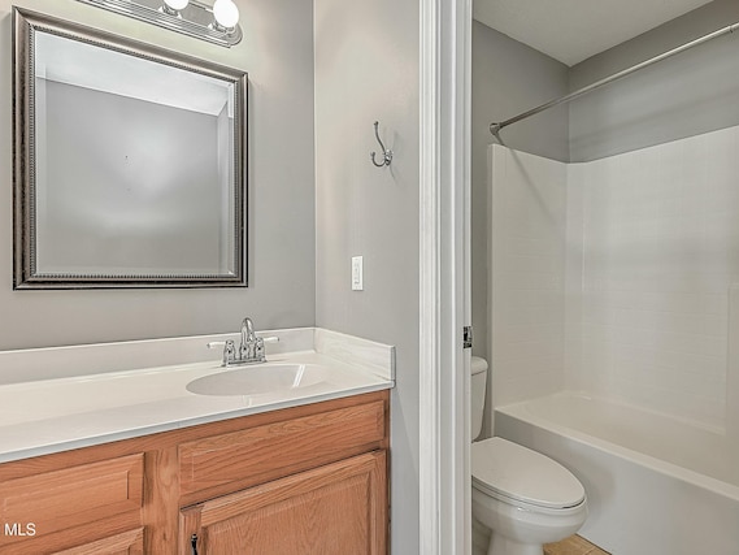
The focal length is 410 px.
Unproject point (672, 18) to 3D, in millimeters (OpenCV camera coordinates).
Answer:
(1528, -1303, 1998)

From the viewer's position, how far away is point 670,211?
81.1 inches

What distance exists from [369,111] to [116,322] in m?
1.08

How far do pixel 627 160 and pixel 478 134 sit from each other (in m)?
0.89

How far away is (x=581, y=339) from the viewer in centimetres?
240

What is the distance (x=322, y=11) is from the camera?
1.63 metres

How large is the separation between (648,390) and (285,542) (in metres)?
2.01

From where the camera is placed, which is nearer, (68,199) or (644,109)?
(68,199)

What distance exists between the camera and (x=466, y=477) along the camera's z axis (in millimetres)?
1132

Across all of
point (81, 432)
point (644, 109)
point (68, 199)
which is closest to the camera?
point (81, 432)

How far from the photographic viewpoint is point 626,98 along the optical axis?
221 centimetres

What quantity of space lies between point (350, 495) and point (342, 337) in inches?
20.2

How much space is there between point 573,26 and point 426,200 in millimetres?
1729

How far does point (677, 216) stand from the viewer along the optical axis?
2.04 metres

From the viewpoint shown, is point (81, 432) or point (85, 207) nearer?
point (81, 432)

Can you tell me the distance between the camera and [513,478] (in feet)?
4.67

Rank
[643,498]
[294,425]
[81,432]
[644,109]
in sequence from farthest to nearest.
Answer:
[644,109] → [643,498] → [294,425] → [81,432]

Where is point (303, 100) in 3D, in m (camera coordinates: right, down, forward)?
(-0.27, -0.72, 1.67)

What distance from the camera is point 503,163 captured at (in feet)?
6.90

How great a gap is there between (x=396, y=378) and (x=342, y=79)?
1.08m

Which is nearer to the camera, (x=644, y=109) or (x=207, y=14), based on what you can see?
(x=207, y=14)

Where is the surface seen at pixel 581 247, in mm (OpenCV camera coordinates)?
(1282, -180, 2413)

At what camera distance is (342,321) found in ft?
4.92
